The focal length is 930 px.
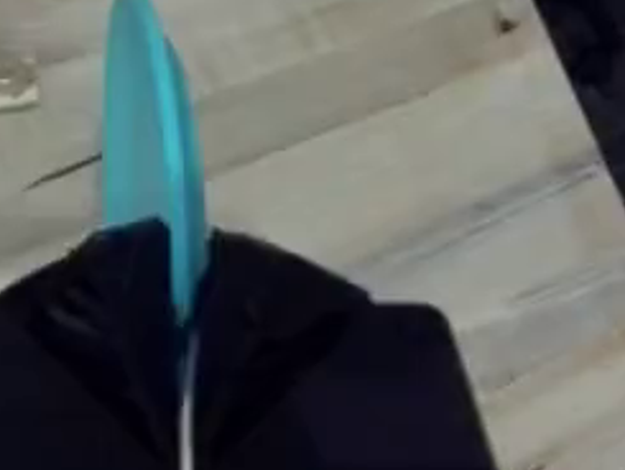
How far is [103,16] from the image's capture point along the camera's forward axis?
51.5 cm

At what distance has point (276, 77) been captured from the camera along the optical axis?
558mm

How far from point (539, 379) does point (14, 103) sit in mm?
358

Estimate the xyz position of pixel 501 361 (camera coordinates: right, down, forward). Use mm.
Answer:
(112, 76, 597)

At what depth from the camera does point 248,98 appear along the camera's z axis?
54.8 cm

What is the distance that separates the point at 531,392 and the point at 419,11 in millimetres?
247

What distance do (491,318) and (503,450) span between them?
7.8 cm

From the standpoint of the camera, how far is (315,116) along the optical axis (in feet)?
1.854

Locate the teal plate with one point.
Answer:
(149, 139)

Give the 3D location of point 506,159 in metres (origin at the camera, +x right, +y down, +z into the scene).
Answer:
(0.122, -0.049, 0.622)

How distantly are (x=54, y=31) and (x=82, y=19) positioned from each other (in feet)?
0.060

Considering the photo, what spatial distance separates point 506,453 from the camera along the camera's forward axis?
58.8cm

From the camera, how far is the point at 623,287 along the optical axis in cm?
64.6

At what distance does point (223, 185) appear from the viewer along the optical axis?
53.3cm

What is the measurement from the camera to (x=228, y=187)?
1.752 feet
